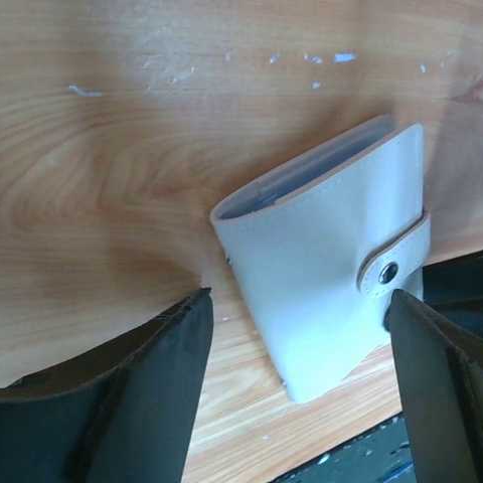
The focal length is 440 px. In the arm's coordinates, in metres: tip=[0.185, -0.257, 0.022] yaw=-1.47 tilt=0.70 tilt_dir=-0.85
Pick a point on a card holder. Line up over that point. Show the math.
Card holder: pixel (322, 228)
Where the gripper would land: (293, 292)
Error right in the image ≈ 0.009 m
Error up in the image ≈ 0.022 m
Image right, in the arm's axes = (cos(yaw), sin(yaw)) = (cos(-1.47), sin(-1.47)) = (0.101, -0.995)
Image up, in the arm's axes = (-sin(yaw), cos(yaw)) = (0.995, 0.101)
Move = error right × image right + error up × image up = 0.009 × (0.101, -0.995) + 0.022 × (0.995, 0.101) = (0.023, -0.007) m
Target = tip + move = (0.185, -0.257) + (0.023, -0.007) = (0.208, -0.264) m
Length of the move = √(0.023² + (-0.007)²) = 0.024 m
Lined up before the move (within 0.02 m)? 0.024 ≥ 0.02, so no
